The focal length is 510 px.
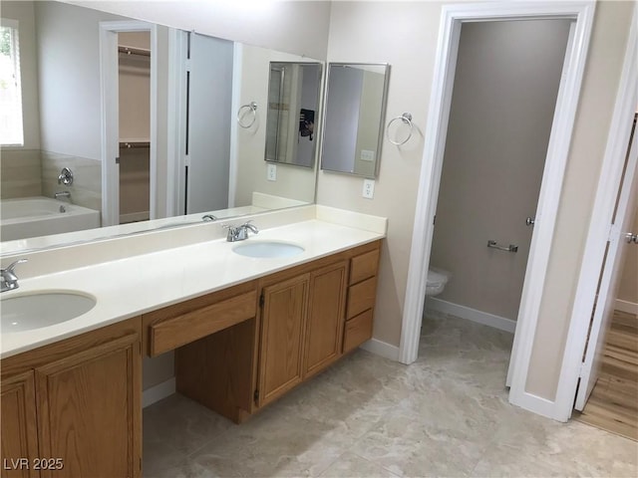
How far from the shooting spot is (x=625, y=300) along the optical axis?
445cm

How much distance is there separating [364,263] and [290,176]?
710 millimetres

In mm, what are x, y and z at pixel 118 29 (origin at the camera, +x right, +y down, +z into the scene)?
(-789, -824, 2008)

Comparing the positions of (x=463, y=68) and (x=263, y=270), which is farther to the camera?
(x=463, y=68)

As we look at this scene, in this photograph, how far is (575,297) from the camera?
8.28 ft

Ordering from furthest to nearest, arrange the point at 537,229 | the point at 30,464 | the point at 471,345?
the point at 471,345 > the point at 537,229 > the point at 30,464

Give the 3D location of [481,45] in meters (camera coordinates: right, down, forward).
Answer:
(1.17, -1.39, 3.66)

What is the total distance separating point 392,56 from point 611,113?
1184 millimetres

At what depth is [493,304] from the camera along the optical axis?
387 centimetres

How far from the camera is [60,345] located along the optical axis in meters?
1.43

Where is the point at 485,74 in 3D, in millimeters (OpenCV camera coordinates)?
(1204, -1189, 3684)

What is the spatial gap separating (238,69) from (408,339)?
1834mm

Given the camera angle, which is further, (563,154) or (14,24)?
(563,154)

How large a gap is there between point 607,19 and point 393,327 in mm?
1954

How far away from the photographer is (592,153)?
239 centimetres

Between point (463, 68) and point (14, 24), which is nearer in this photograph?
point (14, 24)

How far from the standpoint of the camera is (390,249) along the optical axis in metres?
3.09

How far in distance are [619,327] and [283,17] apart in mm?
3497

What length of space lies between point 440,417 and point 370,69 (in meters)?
1.97

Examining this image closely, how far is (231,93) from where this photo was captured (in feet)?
8.59

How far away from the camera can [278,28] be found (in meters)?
2.80

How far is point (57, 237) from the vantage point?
77.1 inches

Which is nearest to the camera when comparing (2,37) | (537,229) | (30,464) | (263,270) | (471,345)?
(30,464)
